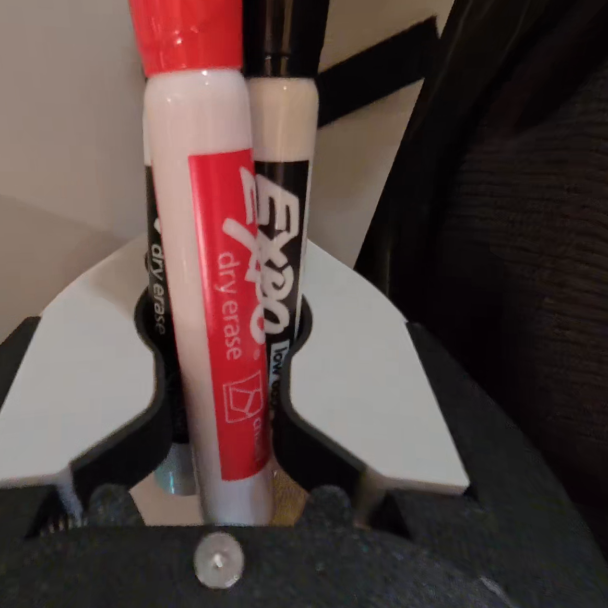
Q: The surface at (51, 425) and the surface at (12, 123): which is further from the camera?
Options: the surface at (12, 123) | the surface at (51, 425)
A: the surface at (12, 123)
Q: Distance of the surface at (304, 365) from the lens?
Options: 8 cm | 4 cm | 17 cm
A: 8 cm
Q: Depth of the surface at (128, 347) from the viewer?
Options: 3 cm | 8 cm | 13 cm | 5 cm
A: 8 cm
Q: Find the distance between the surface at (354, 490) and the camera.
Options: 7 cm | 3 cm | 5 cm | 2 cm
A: 7 cm
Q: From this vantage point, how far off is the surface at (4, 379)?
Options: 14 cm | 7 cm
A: 7 cm
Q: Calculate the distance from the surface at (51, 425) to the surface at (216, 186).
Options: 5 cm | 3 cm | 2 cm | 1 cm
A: 5 cm
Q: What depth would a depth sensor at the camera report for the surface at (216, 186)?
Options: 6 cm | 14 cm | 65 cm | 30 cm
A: 6 cm
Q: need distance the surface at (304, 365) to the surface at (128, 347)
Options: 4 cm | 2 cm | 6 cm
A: 4 cm
